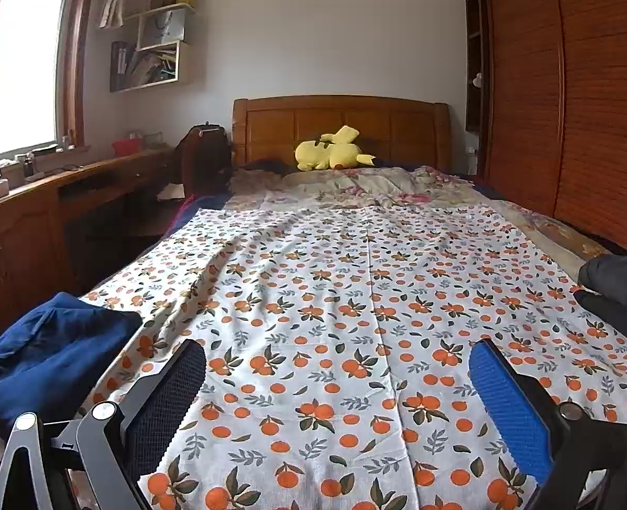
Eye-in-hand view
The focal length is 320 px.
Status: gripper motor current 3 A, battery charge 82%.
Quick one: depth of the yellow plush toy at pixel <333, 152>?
1.88 meters
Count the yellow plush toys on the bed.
There is one yellow plush toy on the bed.
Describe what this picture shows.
A gripper is held over a bed with an orange-print sheet in a bedroom, with a yellow plush toy by the wooden headboard, a desk on the left and a wooden wardrobe on the right.
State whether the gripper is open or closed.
The gripper is open.
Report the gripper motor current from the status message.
3 A
